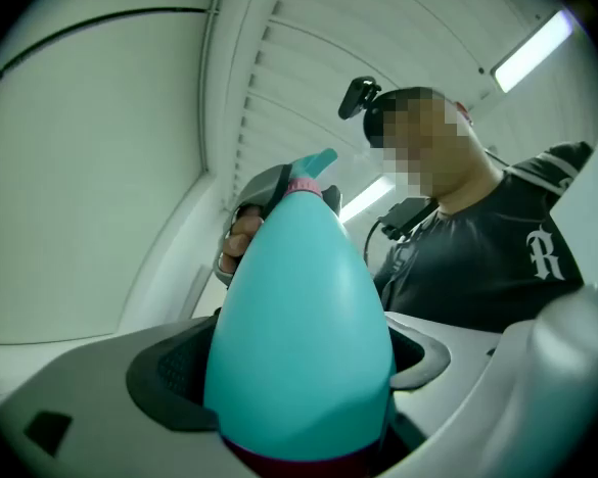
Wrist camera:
What's the distance from my viewpoint to the spot at (205,213) in meters? Answer: 2.14
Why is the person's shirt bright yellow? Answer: The shirt isn't yellow; it is black with a white letter on it.
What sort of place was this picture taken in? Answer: It looks like an indoor space with pale walls, a ribbed white ceiling and long bright lights.
From the camera, how far is the teal spray bottle @ (299,315) in meters? Answer: 0.06
From where this photo was taken, how far away is the spot at (197,155) in meters? Answer: 1.53
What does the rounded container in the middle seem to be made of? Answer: Smooth plastic
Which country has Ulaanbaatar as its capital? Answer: Mongolia
